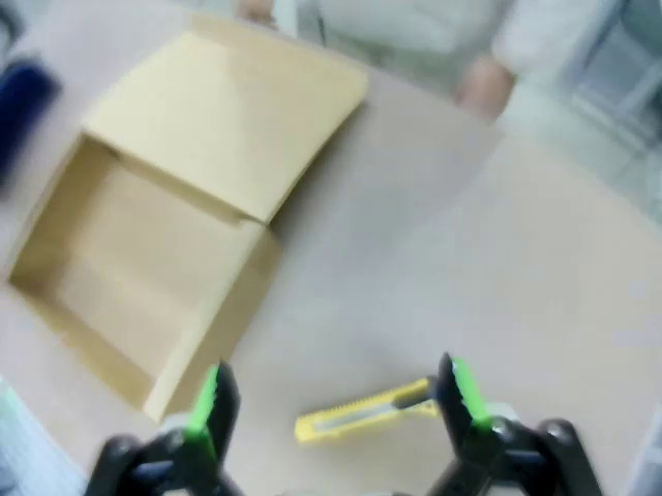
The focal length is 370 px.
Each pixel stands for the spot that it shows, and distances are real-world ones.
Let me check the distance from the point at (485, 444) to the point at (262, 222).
Approx. 9.0 in

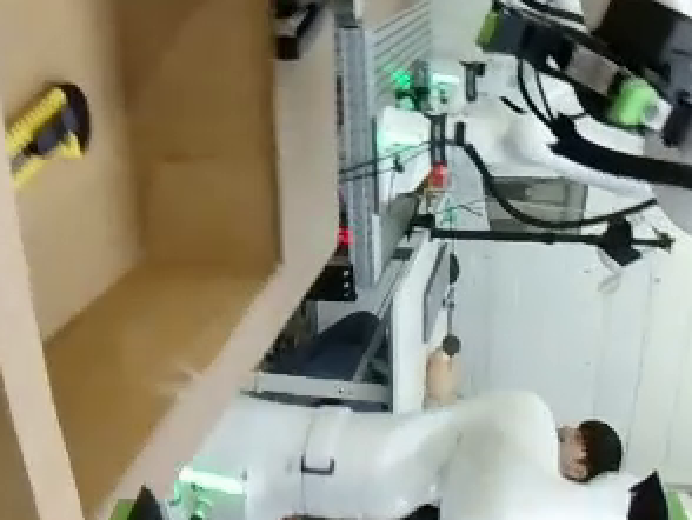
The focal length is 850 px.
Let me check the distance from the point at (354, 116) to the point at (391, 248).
Approx. 17.2 in

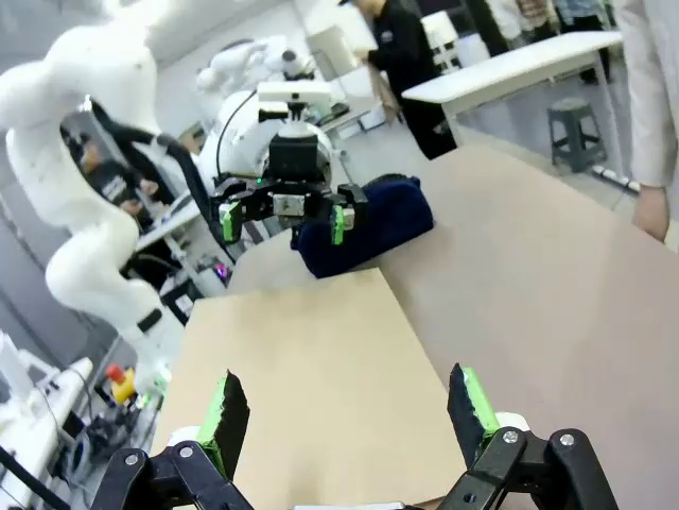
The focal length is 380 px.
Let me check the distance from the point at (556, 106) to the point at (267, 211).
Approx. 93.9 in

